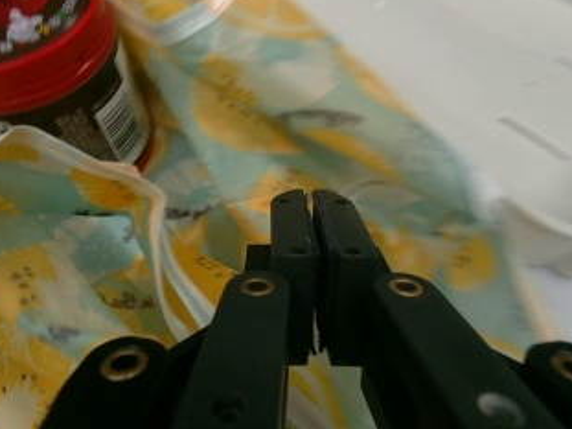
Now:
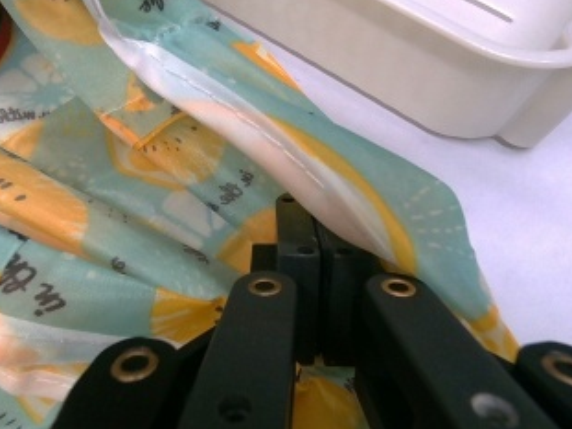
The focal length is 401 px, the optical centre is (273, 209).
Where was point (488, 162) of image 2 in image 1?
[538, 286]
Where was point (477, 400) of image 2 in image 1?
on the gripper
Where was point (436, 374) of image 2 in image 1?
on the gripper
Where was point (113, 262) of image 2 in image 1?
hidden
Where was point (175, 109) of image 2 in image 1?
hidden
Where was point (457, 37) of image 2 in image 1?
[521, 209]
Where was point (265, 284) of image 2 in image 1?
on the gripper
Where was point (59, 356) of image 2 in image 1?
hidden
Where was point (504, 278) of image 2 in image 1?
hidden
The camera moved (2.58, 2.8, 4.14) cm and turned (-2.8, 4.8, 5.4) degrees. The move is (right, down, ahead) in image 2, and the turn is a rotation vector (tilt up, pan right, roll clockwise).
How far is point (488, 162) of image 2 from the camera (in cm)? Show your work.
Match in image 1: (538, 286)
Lens distortion: small
Corrected for the turn = (538, 286) rotated by (2.8, -4.8, -5.4) degrees = (495, 240)
Parallax in y = 240 - 162 = 78 px
Pixels from centre = 240 - 209 = 31 px
Depth = (focal length · move down - pixels from centre · move ahead) / parallax = (401 · 2.8 - 31 · 4.14) / 78 = (1122.8 - 128.34) / 78 = 994.46 / 78 = 12.7 cm
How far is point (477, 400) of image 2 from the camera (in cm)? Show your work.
Match in image 1: it moves with the camera, so can't triangulate
Depth by eye ≈ 4.7 cm
